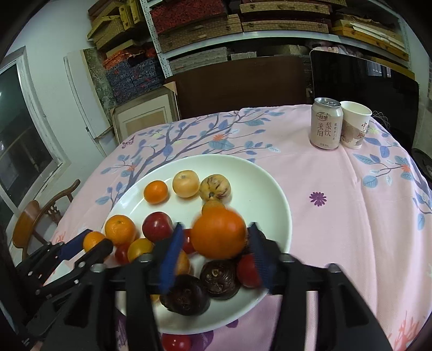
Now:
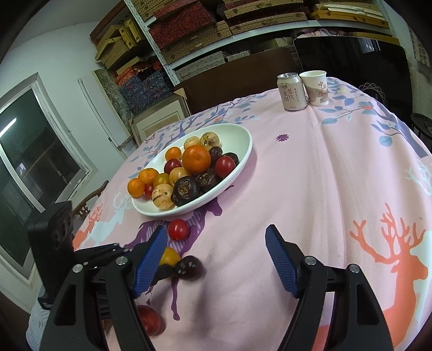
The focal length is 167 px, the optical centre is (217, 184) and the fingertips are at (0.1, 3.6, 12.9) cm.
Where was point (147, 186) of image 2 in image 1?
[118, 250]
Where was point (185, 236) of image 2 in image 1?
[187, 350]
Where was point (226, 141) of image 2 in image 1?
[238, 189]
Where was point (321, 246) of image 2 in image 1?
out of view
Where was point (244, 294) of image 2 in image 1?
out of view
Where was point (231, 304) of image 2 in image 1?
out of view
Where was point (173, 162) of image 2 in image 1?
[158, 220]
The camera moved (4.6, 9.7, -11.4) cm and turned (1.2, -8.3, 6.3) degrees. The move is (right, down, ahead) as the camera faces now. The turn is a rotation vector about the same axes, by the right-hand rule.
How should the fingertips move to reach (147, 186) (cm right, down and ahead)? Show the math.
In image 1: (118, 250)
Lens distortion: too large to triangulate
Depth by eye: about 30.3 cm
Right of the camera: about -13.5 cm
Down from the camera: about 0.3 cm
Offset = (right, down, depth) - fingertips = (-13.5, 0.3, 30.3) - (0.1, 3.6, 12.9) = (-13.6, -3.3, 17.4) cm
If I closed now, would that point be between the fingertips? no
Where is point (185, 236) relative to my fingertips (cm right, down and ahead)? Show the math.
In image 1: (187, 350)
Lens distortion: too large to triangulate
Depth by eye: about 21.1 cm
Right of the camera: about -4.2 cm
Down from the camera: about 6.8 cm
Offset = (right, down, depth) - fingertips = (-4.2, 6.8, 21.1) - (0.1, 3.6, 12.9) = (-4.3, 3.2, 8.2) cm
If I closed now, would that point be between the fingertips? no
